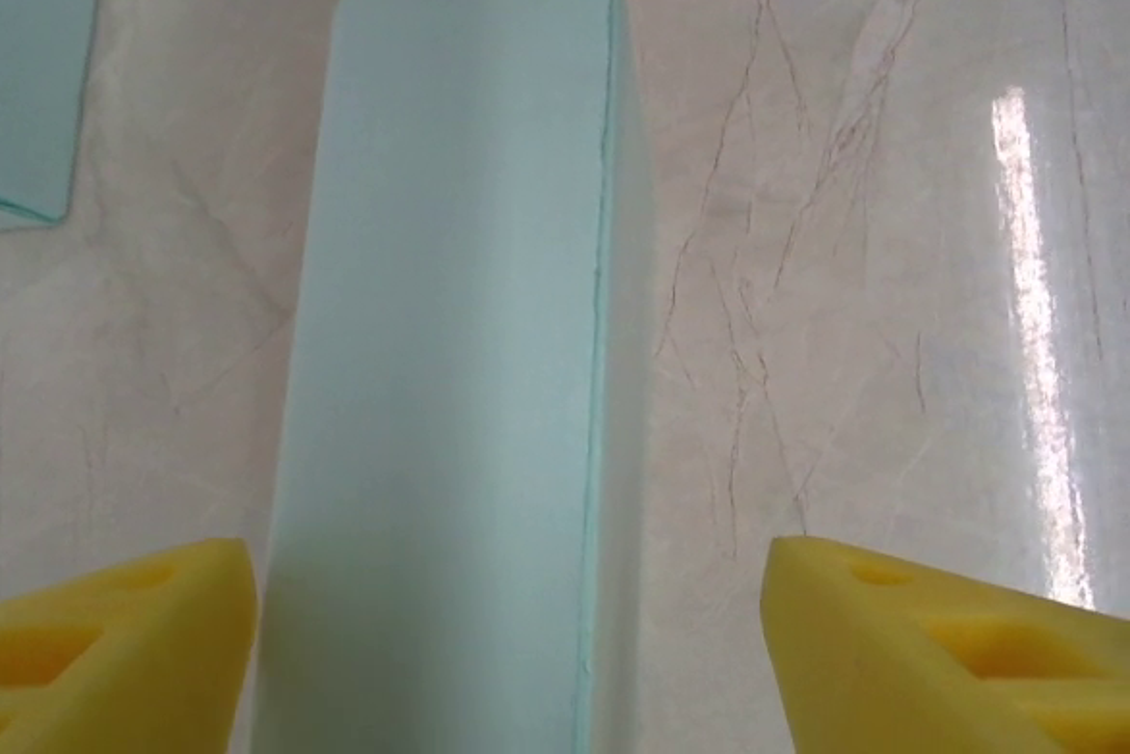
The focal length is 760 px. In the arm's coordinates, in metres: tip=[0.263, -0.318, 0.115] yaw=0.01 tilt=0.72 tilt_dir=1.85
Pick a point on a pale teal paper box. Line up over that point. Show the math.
Pale teal paper box: pixel (450, 608)
Going straight down, the gripper lands at: (508, 580)
Offset right in the picture ≈ -0.004 m
Offset up in the picture ≈ -0.002 m
Picture right, in the arm's axes = (cos(yaw), sin(yaw)) = (cos(0.01), sin(0.01)) = (1.000, 0.010)
Picture up, in the arm's axes = (-sin(yaw), cos(yaw)) = (-0.010, 1.000)
Move = offset right · picture right + offset up · picture up = -0.004 · (1.000, 0.010) + (-0.002) · (-0.010, 1.000) = (-0.004, -0.002) m
New position = tip + move = (0.263, -0.318) + (-0.004, -0.002) = (0.259, -0.320) m
Length of the move = √((-0.004)² + (-0.002)²) = 0.004 m
Lined up before moving (within 0.02 m)? 0.004 < 0.02, so yes
